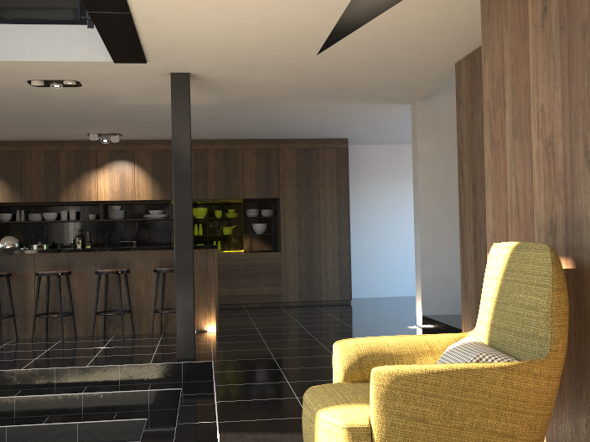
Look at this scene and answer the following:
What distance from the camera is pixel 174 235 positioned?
6947 millimetres

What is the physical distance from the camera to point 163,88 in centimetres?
770

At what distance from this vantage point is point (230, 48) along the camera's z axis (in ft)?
20.2

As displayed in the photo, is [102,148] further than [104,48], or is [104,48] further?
[102,148]

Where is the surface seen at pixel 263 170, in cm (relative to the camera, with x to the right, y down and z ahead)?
(-51, -82, 1197)

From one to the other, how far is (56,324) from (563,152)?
7.00 meters

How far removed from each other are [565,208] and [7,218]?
34.6ft

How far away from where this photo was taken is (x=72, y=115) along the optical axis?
9.31m

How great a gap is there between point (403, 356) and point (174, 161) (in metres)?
4.17

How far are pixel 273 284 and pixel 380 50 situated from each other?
6.25 meters

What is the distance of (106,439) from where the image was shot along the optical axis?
6.15 meters

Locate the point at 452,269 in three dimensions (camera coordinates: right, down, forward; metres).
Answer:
(1.86, 0.58, 8.79)

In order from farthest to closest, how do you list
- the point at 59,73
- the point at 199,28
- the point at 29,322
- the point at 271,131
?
the point at 271,131
the point at 29,322
the point at 59,73
the point at 199,28

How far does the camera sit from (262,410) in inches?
191

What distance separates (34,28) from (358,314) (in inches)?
232

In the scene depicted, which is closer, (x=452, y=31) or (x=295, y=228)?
(x=452, y=31)

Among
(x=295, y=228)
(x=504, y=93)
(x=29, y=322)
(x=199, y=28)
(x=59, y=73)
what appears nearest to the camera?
(x=504, y=93)

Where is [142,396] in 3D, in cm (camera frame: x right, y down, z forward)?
(-133, 153, 647)

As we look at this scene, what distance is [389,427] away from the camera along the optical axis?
261 centimetres

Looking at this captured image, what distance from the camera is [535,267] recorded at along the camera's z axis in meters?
2.88

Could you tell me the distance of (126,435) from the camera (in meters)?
6.17

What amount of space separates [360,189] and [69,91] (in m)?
6.39

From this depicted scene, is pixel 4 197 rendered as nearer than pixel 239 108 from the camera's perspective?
No
